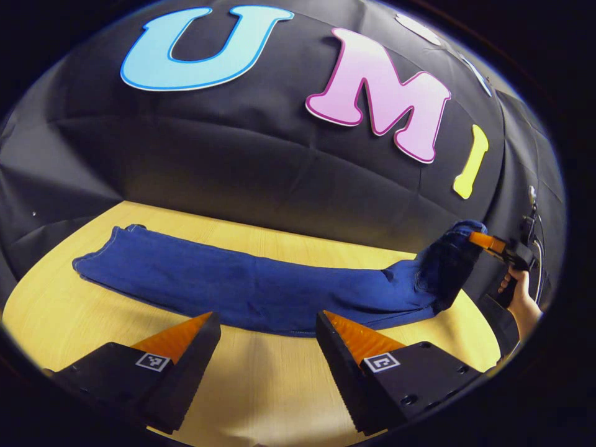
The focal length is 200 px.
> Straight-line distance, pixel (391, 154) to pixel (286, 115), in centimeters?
25.8 centimeters
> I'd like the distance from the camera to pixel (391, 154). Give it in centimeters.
40.8 centimeters
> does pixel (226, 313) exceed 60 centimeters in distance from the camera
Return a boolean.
false
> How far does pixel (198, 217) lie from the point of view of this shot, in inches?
18.8 inches
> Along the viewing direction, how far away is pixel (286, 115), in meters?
0.324 meters
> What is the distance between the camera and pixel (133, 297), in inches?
7.9 inches
